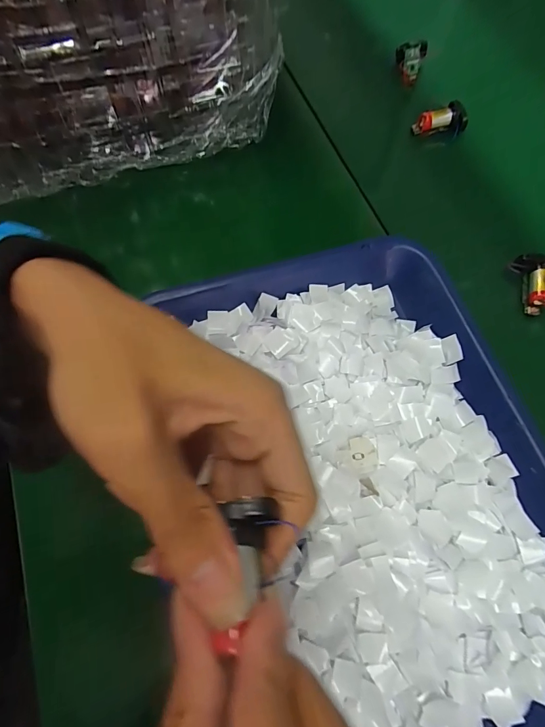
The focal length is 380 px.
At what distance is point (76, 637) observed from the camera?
35.1 cm

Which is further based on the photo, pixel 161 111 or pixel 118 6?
pixel 161 111

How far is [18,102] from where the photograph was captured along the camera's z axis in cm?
28.0

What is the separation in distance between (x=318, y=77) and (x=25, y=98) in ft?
2.34

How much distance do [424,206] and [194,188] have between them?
0.82m

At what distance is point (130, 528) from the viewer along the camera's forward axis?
39.3 cm

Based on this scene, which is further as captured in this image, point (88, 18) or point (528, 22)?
point (528, 22)

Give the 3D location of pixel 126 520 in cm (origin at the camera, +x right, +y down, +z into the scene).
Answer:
(-15.2, 16.3, 39.3)

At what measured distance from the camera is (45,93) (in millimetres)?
276

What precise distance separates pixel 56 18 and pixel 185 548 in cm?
30.5

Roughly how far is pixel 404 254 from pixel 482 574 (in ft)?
0.75

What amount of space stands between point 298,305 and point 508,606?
23.5cm

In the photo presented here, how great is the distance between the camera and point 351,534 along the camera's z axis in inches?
9.14

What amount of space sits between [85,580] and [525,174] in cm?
112.7

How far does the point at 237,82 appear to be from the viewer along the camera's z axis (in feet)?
1.06

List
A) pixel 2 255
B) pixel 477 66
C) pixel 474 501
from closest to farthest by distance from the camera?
pixel 2 255, pixel 474 501, pixel 477 66

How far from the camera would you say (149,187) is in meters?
0.39

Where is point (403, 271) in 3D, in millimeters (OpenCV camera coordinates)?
(108, -75, 311)

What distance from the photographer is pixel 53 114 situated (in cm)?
29.2

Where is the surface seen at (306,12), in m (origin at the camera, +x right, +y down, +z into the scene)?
(0.063, -0.635, 0.686)

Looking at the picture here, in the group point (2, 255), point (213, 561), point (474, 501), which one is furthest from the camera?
point (474, 501)

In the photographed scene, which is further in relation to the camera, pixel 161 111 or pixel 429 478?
pixel 161 111

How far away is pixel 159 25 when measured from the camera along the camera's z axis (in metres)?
0.26
